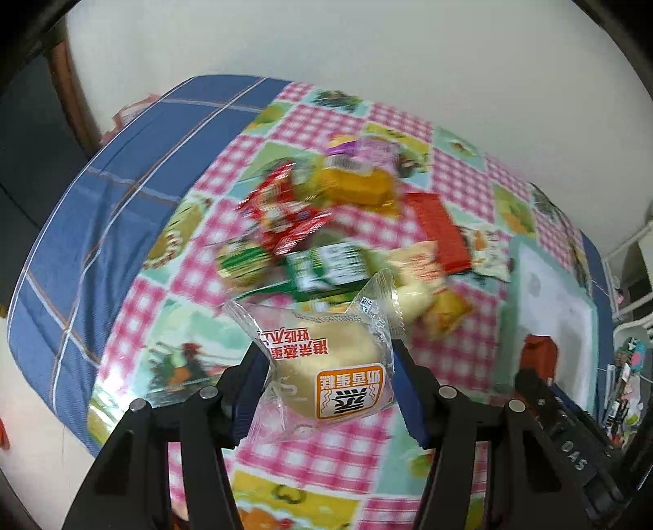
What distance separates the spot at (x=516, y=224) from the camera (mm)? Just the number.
329
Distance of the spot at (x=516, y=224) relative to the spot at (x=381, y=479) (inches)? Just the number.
16.6
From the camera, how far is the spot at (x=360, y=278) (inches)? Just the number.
8.8
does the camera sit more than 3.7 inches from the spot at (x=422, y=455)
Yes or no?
yes
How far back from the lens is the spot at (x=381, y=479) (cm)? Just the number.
16.9
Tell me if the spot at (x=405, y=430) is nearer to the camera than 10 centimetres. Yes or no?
no
